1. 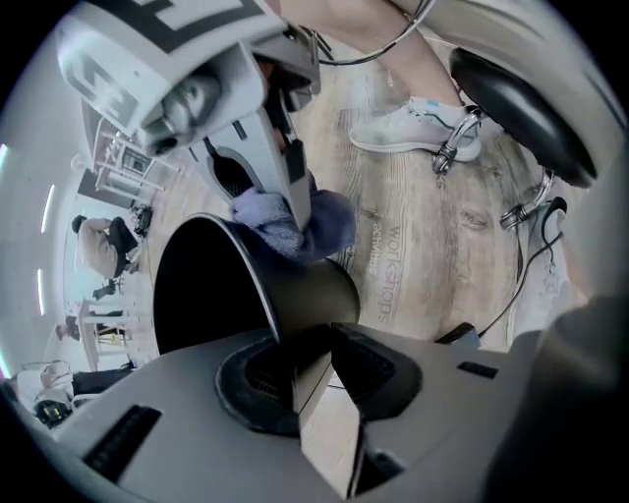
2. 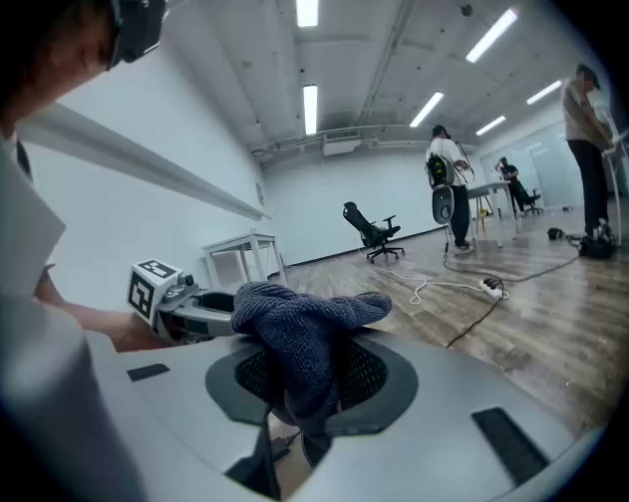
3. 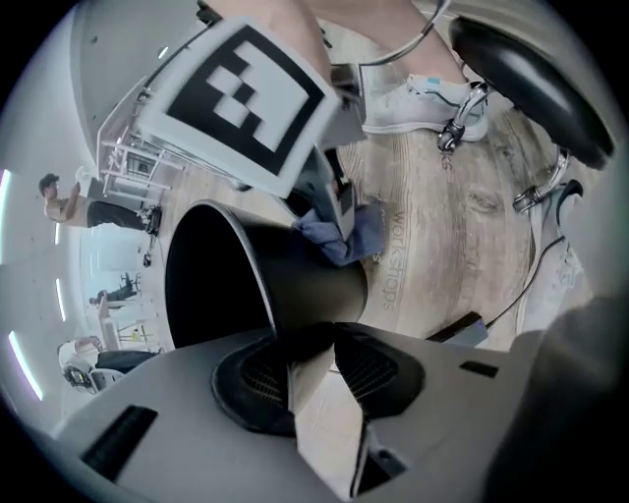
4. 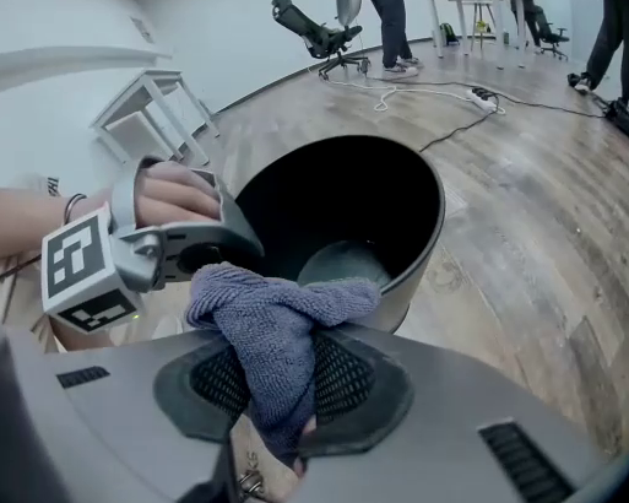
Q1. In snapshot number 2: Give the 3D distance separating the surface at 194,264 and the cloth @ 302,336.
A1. Somewhere around 1.580 meters.

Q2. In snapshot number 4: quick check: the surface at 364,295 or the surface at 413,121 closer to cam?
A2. The surface at 364,295, it seems.

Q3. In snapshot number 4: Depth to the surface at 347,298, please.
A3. Looks like 0.096 meters.

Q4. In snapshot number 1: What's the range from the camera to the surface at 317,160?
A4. The camera is 0.375 meters from the surface at 317,160.

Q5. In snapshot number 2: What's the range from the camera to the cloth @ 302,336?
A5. That's 0.075 meters.

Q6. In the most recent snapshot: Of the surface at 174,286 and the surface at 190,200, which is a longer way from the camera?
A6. That's the surface at 174,286.

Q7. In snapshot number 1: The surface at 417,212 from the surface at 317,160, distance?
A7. About 0.287 meters.

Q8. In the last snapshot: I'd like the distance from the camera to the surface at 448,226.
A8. It's about 0.367 meters away.

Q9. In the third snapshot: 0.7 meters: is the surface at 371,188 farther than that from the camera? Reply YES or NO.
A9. NO

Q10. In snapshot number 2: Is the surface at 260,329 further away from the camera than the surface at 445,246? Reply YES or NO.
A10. NO

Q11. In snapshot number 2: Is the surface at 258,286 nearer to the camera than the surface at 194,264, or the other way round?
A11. Closer: the surface at 258,286

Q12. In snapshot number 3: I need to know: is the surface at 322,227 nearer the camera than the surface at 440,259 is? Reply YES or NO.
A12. YES

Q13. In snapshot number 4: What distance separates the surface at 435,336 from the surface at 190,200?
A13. ~0.387 meters

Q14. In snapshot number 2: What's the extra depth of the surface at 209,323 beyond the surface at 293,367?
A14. Just about 0.084 meters.

